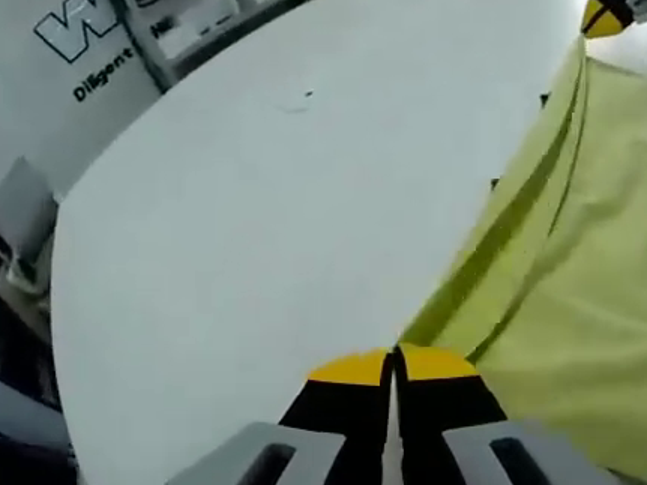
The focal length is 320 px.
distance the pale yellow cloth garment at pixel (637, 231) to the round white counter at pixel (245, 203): 30.1 centimeters
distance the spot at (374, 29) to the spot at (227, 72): 32.1 centimeters
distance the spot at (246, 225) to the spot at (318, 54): 34.2 centimeters
